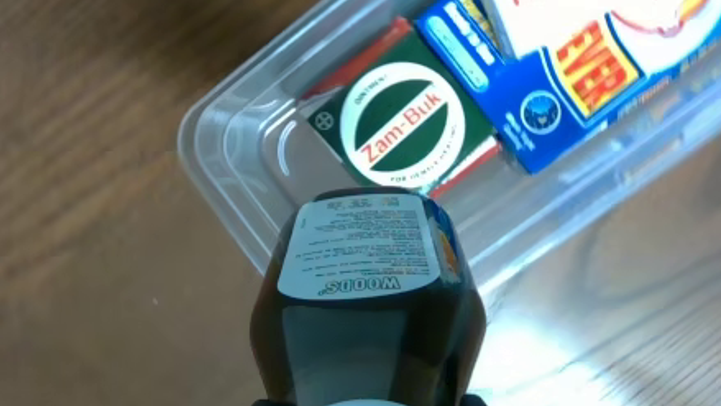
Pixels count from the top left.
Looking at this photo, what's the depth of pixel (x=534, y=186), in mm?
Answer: 312 mm
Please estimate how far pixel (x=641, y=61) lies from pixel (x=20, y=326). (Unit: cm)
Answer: 38.5 cm
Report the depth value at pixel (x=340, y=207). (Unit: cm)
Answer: 13.8 cm
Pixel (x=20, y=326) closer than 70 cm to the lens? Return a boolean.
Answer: True
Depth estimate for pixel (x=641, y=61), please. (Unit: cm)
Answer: 27.8 cm
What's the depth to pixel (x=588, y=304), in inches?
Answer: 12.6 in
